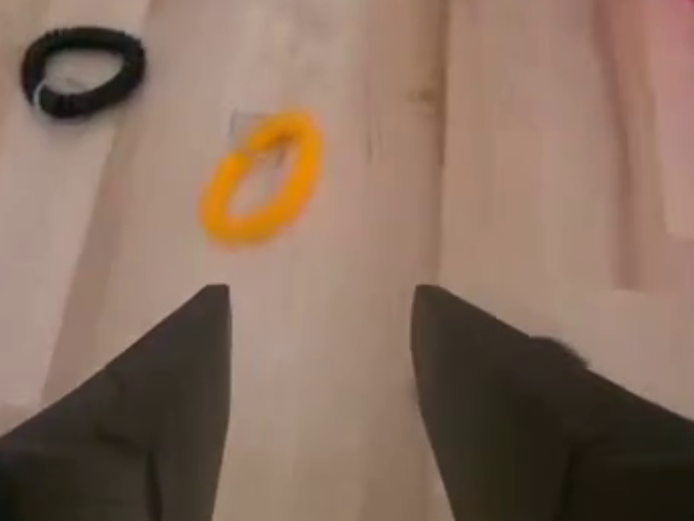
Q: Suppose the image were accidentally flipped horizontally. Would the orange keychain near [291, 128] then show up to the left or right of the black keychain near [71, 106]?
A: Left
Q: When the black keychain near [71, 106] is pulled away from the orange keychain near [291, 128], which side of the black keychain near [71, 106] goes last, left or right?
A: Right
